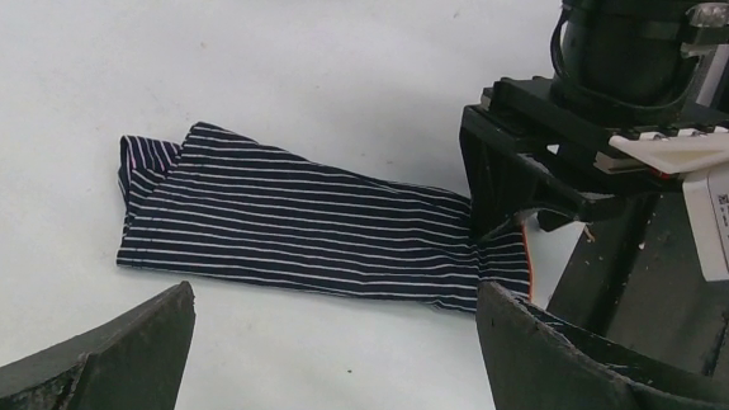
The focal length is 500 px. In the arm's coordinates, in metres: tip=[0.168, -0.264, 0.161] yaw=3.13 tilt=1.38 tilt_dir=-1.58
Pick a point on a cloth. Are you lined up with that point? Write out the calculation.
Cloth: pixel (226, 207)
Where the gripper would land if lowered vertically: (337, 394)
Gap right in the picture ≈ -0.071 m
Gap up in the picture ≈ 0.114 m
Picture right, in the arm's axes = (cos(yaw), sin(yaw)) = (cos(3.13), sin(3.13)) = (-1.000, 0.012)
Picture up, in the arm's axes = (-sin(yaw), cos(yaw)) = (-0.012, -1.000)
Move = gap right * picture right + gap up * picture up = -0.071 * (-1.000, 0.012) + 0.114 * (-0.012, -1.000) = (0.070, -0.115) m
New position = tip + move = (0.168, -0.264) + (0.070, -0.115) = (0.238, -0.379) m
Length of the move = sqrt(0.070^2 + (-0.115)^2) = 0.135 m
Lined up (within 0.02 m)? 0.135 >= 0.02, so no
